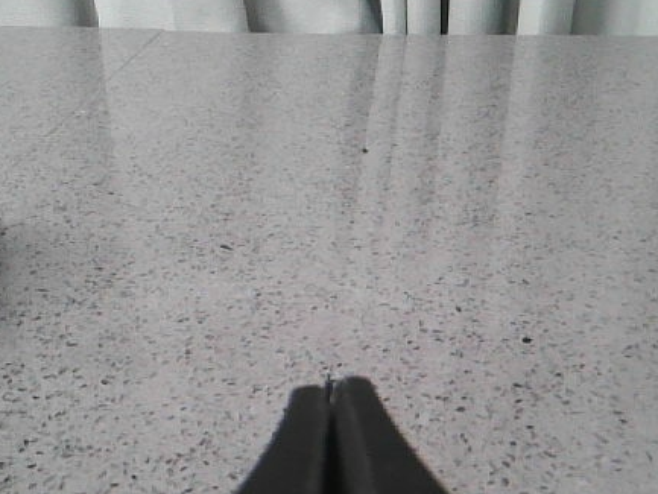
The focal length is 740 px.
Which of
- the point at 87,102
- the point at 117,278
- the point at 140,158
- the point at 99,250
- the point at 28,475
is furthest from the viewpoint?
the point at 87,102

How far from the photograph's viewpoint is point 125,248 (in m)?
0.31

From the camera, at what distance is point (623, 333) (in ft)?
0.84

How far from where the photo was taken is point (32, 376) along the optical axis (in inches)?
9.43

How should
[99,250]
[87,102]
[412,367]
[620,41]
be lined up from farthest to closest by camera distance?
[620,41]
[87,102]
[99,250]
[412,367]

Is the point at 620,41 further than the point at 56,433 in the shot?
Yes

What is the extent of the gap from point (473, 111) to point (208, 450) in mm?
305

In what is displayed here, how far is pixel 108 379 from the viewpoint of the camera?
0.24m

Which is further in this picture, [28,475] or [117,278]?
[117,278]

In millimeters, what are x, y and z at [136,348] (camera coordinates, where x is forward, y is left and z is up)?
(251, 65, -34)

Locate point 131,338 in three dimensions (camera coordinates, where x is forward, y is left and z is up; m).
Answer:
(0.256, 0.068, -0.031)

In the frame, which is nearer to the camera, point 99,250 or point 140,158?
point 99,250

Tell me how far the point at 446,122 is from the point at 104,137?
0.645 ft

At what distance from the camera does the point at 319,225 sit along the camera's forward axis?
327mm

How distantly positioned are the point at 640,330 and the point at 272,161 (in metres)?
0.20

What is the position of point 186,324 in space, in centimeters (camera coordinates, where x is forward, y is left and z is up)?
(26.3, 5.0, -2.7)

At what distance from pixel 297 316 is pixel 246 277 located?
0.111 feet

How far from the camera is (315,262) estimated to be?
0.983 feet

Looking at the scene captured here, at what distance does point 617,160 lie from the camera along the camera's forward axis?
0.39 meters

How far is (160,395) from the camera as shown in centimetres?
23.1

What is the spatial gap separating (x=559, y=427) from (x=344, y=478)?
147mm

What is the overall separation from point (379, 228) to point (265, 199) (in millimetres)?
60

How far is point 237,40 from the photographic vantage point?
60.2cm
